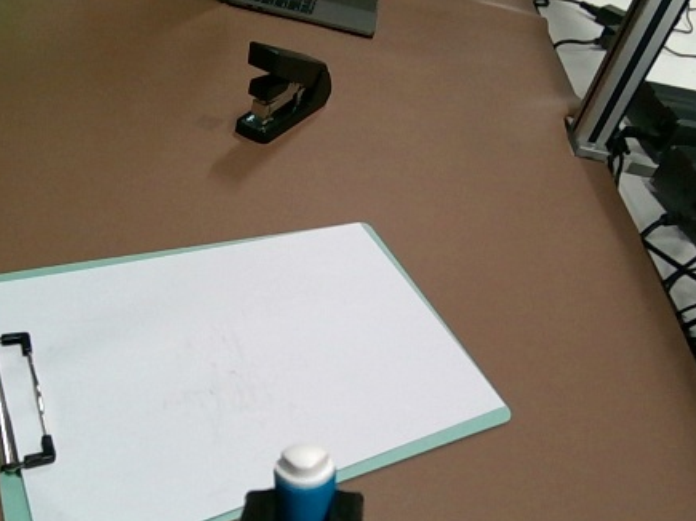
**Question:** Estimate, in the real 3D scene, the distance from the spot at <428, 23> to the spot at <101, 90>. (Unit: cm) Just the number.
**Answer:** 56.2

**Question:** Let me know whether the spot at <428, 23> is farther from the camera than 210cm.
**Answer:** No.

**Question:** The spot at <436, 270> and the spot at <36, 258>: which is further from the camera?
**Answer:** spot at <436, 270>

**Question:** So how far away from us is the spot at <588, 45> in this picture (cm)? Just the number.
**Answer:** 110.0

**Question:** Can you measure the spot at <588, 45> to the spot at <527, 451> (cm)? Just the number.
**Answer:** 90.9

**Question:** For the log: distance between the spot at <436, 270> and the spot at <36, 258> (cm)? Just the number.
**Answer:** 31.0

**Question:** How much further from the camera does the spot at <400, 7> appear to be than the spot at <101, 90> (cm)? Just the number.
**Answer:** 39.9

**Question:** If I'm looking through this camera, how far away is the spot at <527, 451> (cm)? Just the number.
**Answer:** 40.1

